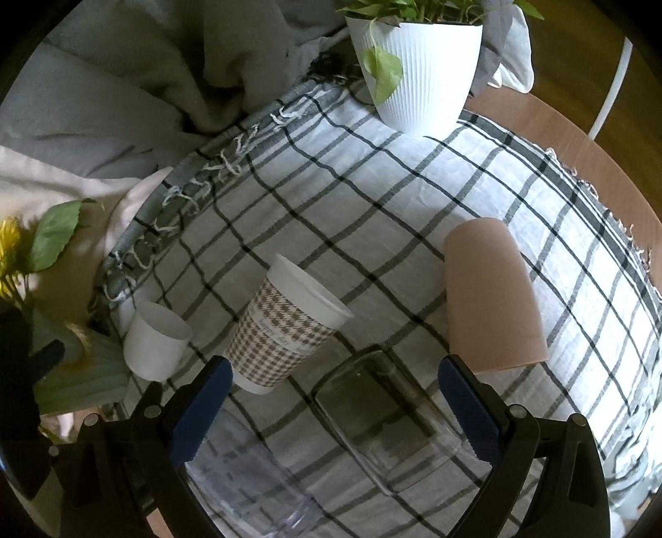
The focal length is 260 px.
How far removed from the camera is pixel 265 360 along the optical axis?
0.165 metres

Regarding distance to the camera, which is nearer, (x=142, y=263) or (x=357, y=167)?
(x=357, y=167)

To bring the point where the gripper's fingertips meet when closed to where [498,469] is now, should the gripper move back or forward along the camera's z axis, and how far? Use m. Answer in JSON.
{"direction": "back", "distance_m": 0.088}

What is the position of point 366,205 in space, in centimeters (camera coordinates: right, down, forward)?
(3.2, -7.8, 24.3)

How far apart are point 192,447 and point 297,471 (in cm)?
16.1

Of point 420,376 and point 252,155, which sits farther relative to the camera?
point 252,155

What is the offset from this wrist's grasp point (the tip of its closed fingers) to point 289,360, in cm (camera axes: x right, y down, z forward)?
(-3.2, 1.6, 4.1)

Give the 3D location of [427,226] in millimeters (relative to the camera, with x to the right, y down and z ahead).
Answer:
(87, -54, 224)

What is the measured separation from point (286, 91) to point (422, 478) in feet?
1.514

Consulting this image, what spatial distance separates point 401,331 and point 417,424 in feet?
0.263

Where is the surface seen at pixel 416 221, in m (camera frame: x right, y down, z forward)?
(0.077, -0.060, 0.228)

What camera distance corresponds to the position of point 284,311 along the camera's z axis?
0.159m

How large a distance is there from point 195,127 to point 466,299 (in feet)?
1.136

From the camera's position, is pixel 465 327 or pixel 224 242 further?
pixel 224 242

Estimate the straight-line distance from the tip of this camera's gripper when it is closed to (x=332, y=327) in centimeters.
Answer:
4.3

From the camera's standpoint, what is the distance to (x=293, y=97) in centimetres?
27.8

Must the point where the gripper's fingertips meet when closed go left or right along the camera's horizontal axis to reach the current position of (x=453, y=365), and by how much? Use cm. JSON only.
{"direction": "right", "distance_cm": 4.7}

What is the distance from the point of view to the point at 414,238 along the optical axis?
0.733 ft

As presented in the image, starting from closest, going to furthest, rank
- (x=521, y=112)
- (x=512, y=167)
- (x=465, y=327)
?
(x=465, y=327) → (x=512, y=167) → (x=521, y=112)

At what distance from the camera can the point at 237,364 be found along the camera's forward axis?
0.168 metres

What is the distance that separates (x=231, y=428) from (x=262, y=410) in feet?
0.140

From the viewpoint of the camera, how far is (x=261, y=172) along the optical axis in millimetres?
286

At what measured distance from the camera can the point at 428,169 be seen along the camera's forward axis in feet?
0.795

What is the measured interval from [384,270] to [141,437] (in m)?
0.207

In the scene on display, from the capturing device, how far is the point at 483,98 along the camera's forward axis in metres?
0.270

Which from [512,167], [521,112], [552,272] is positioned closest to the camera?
[552,272]

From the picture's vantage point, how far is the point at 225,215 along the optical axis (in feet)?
0.911
